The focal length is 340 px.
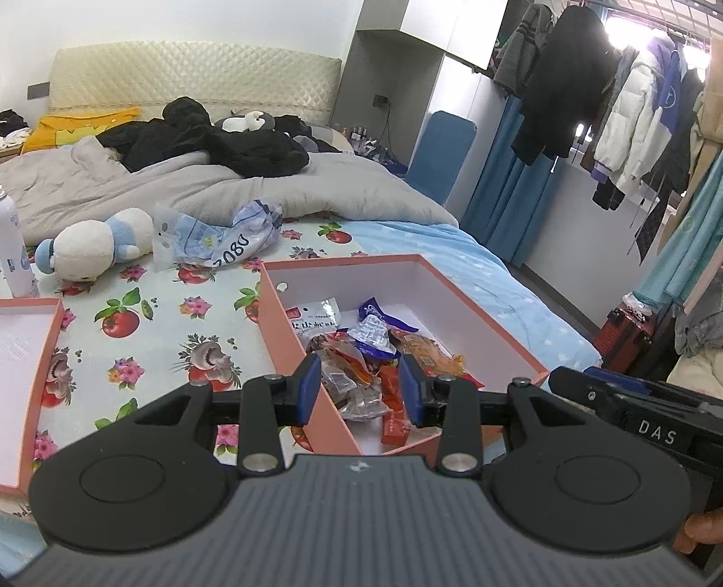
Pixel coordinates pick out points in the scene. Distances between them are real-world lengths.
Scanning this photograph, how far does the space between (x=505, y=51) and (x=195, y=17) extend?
1683 mm

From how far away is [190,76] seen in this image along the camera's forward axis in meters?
1.455

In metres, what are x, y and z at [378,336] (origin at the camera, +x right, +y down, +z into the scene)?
(0.028, 0.082, 0.522)

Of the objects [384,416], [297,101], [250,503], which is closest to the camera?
[250,503]

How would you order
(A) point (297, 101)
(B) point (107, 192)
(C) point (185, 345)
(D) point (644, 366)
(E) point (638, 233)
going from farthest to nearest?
(A) point (297, 101) → (D) point (644, 366) → (E) point (638, 233) → (B) point (107, 192) → (C) point (185, 345)

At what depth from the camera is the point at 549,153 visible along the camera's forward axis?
4.712 ft

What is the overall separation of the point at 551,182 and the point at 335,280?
2.079 m

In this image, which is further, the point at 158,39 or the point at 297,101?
the point at 297,101

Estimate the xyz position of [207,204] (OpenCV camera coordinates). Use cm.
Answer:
(-35.5, -18.4, 71.2)

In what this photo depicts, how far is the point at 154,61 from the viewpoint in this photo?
128.8 cm

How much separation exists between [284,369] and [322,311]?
0.160 meters

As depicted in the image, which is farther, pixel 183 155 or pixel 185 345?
pixel 183 155

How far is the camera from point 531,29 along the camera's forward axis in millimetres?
1114

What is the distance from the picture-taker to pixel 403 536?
4.1 cm

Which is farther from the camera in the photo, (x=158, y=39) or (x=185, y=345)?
(x=158, y=39)

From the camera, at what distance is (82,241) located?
43.6cm

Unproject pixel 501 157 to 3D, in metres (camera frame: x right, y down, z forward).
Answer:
(1.059, -0.946, 2.260)

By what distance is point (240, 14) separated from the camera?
1.399 m

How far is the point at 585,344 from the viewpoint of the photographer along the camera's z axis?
73.9 cm

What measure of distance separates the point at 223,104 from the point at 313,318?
5.599 ft

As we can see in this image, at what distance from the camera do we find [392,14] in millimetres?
1441

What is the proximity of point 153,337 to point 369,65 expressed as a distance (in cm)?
215.3

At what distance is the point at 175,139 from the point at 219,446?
915 millimetres
